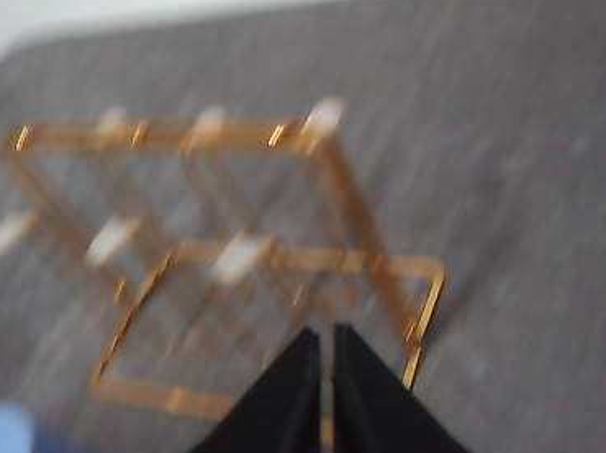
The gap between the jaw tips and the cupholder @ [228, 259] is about 19 centimetres.
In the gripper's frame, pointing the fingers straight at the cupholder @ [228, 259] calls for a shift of 4 centimetres to the left and 7 centimetres down.
